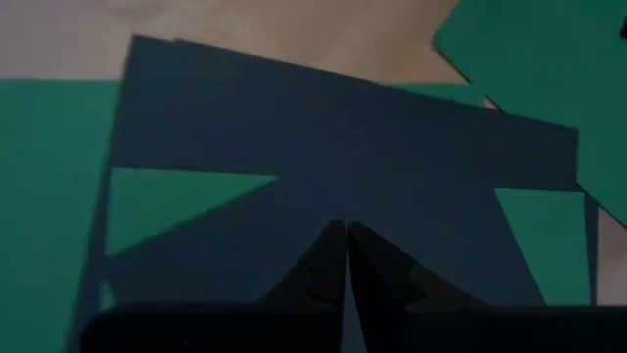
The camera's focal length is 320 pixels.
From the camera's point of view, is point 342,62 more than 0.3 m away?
no
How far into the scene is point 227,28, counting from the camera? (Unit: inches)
about 7.5 in
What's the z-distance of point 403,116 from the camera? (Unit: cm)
about 21.0 cm
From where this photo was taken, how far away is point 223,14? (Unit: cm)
about 19.0 cm
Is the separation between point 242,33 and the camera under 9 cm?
no
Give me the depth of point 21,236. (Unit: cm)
about 15.9 cm
